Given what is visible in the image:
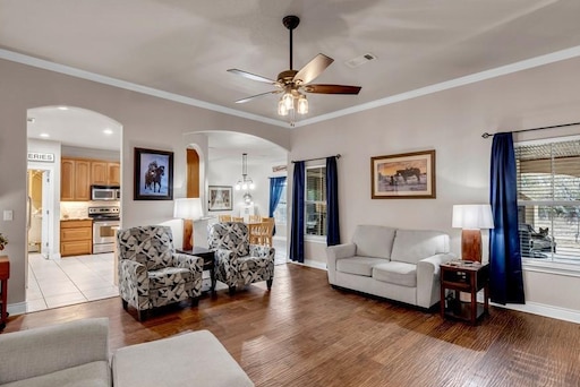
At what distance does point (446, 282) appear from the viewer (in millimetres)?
3557

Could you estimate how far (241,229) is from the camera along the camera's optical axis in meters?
4.92

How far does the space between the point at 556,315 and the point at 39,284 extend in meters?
7.14

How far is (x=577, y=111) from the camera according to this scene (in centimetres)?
350

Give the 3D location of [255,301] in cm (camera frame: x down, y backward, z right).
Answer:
(146, -404, -47)

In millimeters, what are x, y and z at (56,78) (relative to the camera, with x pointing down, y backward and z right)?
(-1431, -3793, -2932)

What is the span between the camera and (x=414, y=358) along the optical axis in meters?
2.63

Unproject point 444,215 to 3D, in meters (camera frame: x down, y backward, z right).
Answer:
(0.33, -4.42, 2.20)

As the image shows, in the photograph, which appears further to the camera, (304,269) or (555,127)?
(304,269)

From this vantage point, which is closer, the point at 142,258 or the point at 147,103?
the point at 142,258

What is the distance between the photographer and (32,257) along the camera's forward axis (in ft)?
23.2

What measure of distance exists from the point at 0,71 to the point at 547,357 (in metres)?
6.27

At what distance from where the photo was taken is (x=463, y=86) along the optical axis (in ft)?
14.2

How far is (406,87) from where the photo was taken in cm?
465

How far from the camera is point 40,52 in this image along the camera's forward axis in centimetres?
348

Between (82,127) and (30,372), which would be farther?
(82,127)

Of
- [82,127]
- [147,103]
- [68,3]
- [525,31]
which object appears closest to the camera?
[68,3]

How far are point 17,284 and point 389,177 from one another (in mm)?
5246

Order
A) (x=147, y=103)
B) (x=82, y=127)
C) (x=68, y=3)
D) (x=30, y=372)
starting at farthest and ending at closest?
(x=82, y=127) > (x=147, y=103) > (x=68, y=3) > (x=30, y=372)

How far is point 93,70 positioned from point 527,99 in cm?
544

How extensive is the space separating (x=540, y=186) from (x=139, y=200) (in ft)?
17.4

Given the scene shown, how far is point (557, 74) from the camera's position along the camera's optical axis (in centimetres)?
364

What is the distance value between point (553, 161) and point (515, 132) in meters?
0.51
